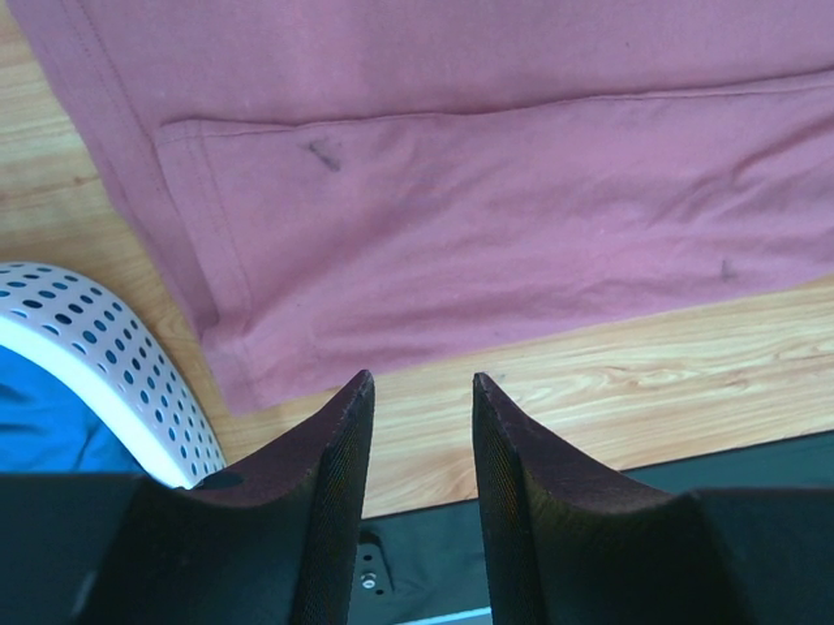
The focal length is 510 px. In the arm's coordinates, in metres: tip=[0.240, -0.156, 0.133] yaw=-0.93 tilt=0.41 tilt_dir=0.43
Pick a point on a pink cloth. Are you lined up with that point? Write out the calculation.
Pink cloth: at (381, 185)
Where the gripper would land: (402, 248)
Offset right in the image ≈ -0.009 m
Offset up in the image ≈ 0.033 m
Image right, in the arm's axes = (cos(yaw), sin(yaw)) = (cos(-0.93), sin(-0.93)) = (0.598, -0.802)
Image up, in the arm's axes = (-sin(yaw), cos(yaw)) = (0.802, 0.598)
Move = offset right · image right + offset up · image up = -0.009 · (0.598, -0.802) + 0.033 · (0.802, 0.598) = (0.021, 0.027) m
New position = tip + move = (0.240, -0.156) + (0.021, 0.027) = (0.261, -0.129) m
Distance to move = √(0.021² + 0.027²) = 0.034 m
Lined up (within 0.02 m)? 0.034 ≥ 0.02, so no
